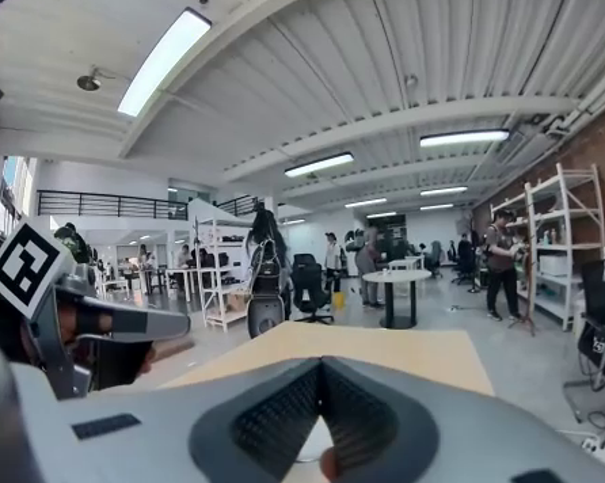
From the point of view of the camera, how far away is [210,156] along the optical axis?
3.280 metres

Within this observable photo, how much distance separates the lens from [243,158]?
3490 mm

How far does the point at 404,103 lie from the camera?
6.958 ft

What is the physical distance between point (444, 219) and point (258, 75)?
5.473 meters

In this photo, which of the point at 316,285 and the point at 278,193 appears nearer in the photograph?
the point at 316,285

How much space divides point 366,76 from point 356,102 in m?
0.426

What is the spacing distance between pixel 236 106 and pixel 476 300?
495.2 cm

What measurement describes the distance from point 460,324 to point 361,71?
3.345m

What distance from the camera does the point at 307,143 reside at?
297.0 centimetres

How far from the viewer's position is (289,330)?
1.089 meters

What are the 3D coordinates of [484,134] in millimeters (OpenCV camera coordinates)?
(2283, -1418, 1885)

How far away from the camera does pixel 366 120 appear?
2498 mm

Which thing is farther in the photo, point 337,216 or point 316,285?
point 337,216

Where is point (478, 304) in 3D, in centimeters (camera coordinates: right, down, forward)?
(311.1, 110.0, 278.7)

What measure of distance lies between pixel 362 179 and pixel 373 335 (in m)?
4.162

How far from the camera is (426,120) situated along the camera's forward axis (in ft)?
6.918

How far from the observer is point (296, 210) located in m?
5.430

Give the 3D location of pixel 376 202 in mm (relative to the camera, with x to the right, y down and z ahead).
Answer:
(2027, -1089, 5392)

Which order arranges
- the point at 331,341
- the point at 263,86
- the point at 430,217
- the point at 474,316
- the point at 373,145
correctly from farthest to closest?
the point at 430,217
the point at 373,145
the point at 474,316
the point at 263,86
the point at 331,341

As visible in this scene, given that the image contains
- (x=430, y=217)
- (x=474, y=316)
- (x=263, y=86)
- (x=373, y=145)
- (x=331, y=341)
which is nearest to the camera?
(x=331, y=341)

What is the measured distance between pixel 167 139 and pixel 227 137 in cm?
85.8

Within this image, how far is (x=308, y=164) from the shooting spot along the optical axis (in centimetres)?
316.3

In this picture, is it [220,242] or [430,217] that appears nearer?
[220,242]
